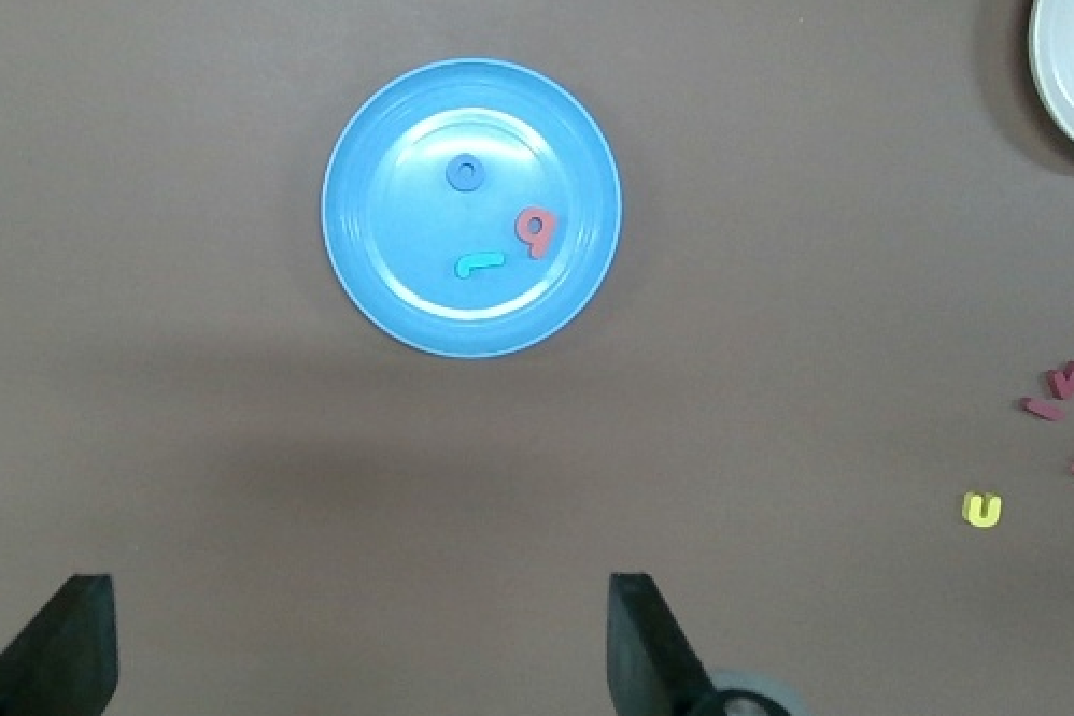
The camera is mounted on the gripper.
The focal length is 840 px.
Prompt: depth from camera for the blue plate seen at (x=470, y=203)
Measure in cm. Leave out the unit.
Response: 57.0

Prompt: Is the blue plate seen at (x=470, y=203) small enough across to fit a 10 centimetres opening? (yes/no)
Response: No

